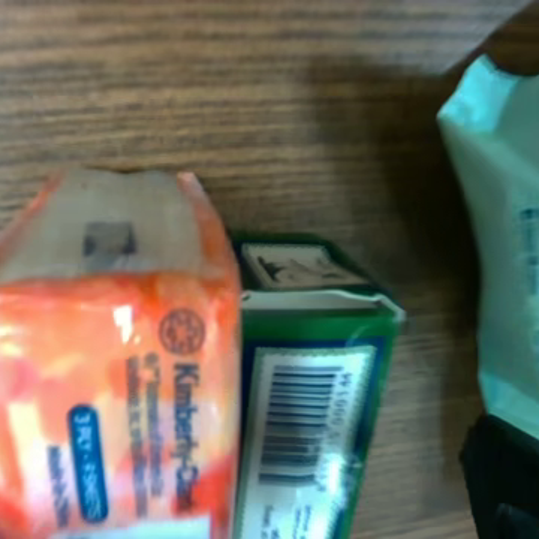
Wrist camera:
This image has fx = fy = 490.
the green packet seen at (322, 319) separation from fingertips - 1.6in.
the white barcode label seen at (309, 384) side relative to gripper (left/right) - Right.
